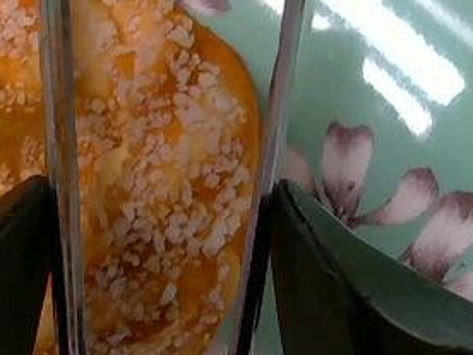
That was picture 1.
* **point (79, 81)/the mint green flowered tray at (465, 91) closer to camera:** point (79, 81)
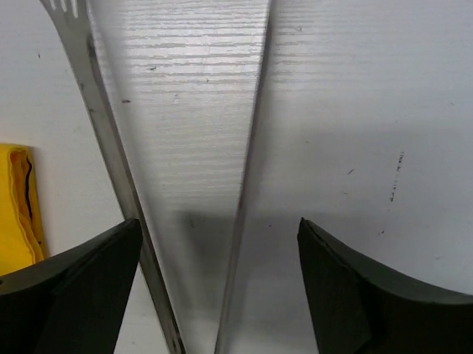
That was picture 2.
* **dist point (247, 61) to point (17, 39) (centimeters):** 12
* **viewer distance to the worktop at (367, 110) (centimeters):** 16
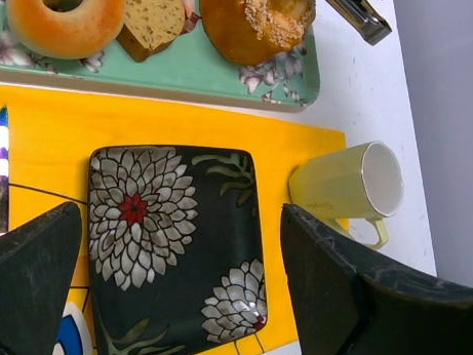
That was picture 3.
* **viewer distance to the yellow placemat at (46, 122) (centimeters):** 32
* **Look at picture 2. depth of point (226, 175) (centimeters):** 17
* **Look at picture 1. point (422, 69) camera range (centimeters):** 22
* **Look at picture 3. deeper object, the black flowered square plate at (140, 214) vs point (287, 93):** point (287, 93)
